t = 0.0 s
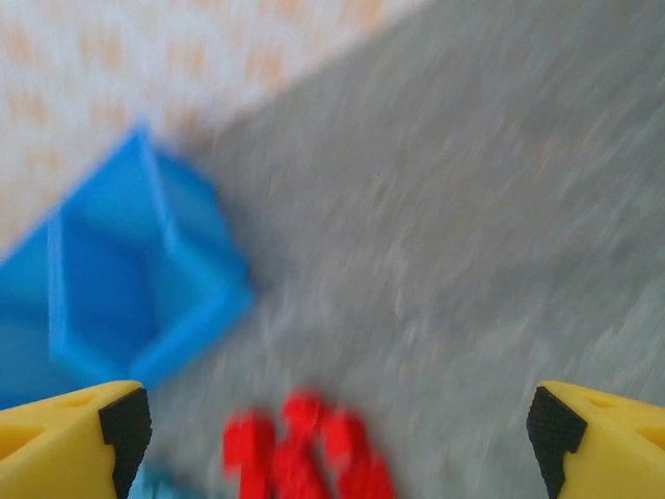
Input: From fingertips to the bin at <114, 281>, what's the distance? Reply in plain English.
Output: Roughly 444 mm.
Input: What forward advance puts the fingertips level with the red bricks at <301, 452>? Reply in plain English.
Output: About 142 mm.
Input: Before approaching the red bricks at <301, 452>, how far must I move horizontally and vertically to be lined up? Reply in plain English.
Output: 27 mm left and 207 mm down to line up with the red bricks at <301, 452>.
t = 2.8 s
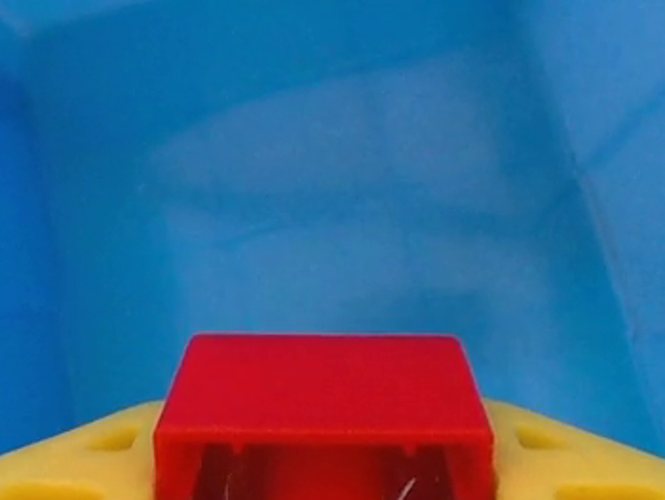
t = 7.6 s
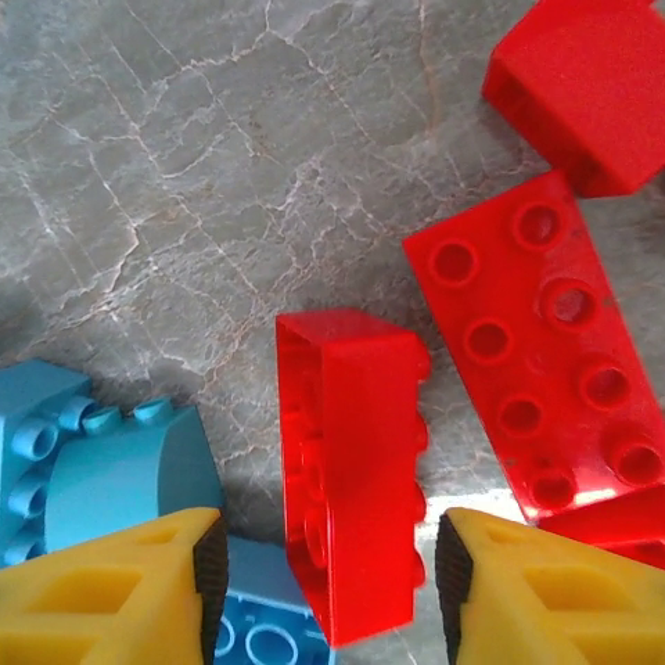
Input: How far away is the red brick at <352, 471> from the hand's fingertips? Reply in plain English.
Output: 12 mm.
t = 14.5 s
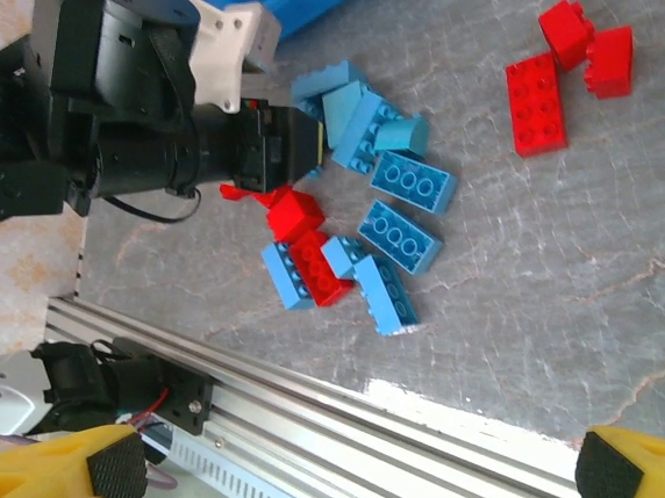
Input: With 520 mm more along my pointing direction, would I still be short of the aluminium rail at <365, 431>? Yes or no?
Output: no
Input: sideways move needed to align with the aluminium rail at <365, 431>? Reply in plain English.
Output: Roughly 6 mm right for the aluminium rail at <365, 431>.
